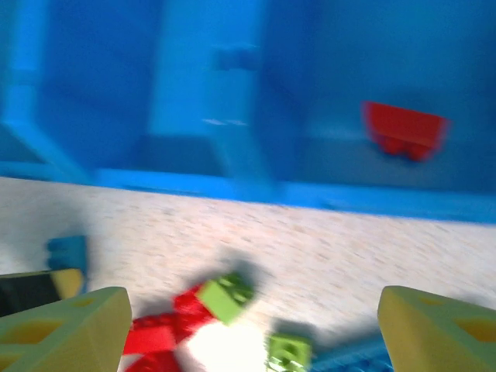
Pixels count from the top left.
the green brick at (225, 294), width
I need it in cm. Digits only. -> 3.1
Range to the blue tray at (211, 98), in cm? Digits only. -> 14.4
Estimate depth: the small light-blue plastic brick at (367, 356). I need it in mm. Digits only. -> 200
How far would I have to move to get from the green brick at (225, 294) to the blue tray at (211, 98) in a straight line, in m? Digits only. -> 0.142
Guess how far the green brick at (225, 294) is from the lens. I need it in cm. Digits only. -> 22.0
